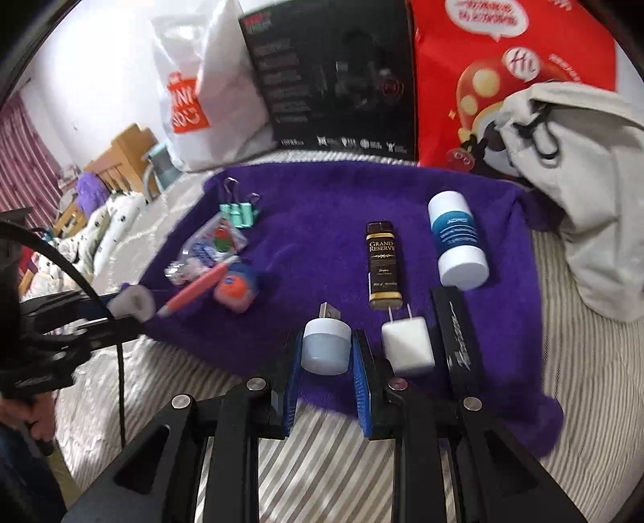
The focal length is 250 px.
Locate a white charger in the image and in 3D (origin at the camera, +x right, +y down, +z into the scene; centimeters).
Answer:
(409, 348), at (4.5, 4.1, 12.7)

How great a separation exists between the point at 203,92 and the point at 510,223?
0.382 meters

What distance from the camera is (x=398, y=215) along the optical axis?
0.219 meters

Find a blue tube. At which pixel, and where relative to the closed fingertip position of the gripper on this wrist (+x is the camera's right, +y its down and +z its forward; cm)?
[455, 241], offset (8.6, -5.8, 2.2)

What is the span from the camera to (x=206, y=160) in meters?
0.345

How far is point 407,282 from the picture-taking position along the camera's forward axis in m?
0.179

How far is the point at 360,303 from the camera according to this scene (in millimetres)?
177

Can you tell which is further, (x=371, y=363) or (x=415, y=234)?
(x=415, y=234)

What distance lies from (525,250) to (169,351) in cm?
31.1

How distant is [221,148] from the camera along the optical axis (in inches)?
12.81

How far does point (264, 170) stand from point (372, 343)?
224 mm

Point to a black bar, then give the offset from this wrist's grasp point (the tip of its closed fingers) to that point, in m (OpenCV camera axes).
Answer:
[457, 334], offset (0.081, 0.002, 0.009)

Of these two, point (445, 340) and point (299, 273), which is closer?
point (445, 340)

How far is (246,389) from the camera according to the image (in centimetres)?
7.4

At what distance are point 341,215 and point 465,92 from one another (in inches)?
7.10

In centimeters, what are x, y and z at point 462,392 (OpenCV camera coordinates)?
(7.9, 7.0, 11.7)

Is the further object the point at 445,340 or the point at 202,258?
the point at 202,258

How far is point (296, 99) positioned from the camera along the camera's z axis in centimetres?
26.8

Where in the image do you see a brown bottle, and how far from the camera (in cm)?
(383, 266), 18.0 cm

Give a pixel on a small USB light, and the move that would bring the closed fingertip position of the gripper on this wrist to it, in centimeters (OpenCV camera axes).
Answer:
(325, 348), offset (-0.2, -0.3, -2.3)

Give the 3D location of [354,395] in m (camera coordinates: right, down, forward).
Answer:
(0.017, 0.076, 0.141)

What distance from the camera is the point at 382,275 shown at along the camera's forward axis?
0.175m
